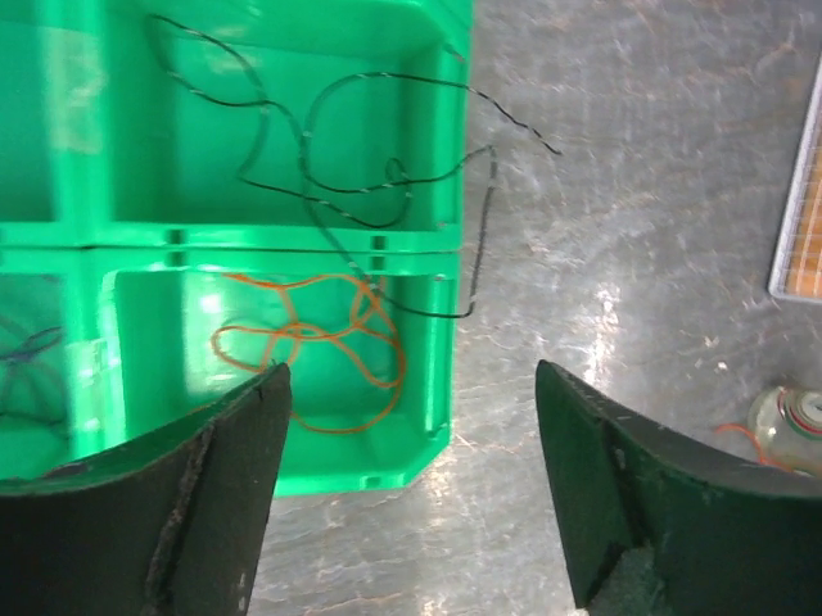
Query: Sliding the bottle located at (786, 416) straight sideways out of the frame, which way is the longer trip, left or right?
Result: left
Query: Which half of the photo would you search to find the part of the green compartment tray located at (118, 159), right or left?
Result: left
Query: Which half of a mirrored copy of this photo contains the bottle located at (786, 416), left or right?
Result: left
